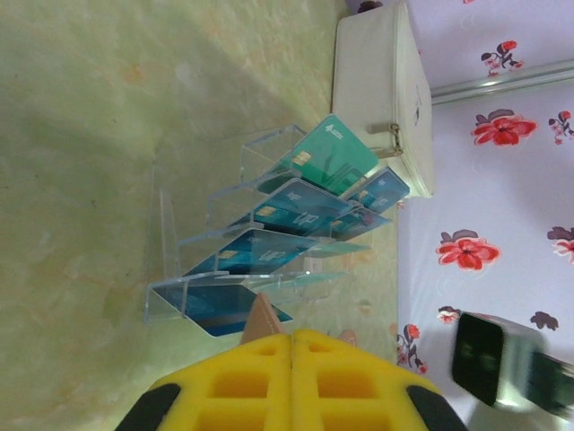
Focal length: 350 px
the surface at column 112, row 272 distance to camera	19 cm
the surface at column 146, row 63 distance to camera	22 cm
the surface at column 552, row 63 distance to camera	71 cm
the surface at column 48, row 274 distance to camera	16 cm
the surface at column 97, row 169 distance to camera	18 cm
